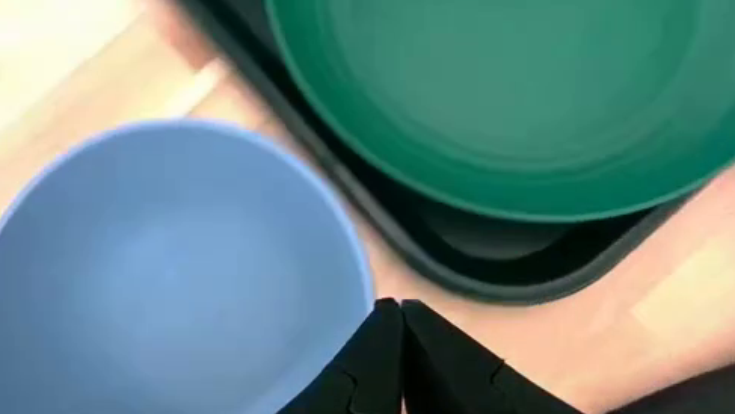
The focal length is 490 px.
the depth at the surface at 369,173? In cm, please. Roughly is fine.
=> 24 centimetres, roughly.
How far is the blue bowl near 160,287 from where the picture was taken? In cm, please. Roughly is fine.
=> Close to 23 centimetres.
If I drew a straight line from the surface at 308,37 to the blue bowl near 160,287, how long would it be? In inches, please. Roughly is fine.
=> It comes to 6 inches.
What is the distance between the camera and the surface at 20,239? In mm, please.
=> I'd say 177 millimetres.
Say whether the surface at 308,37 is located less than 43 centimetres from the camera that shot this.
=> Yep
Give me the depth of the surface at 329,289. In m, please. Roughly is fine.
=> It's roughly 0.21 metres from the lens.
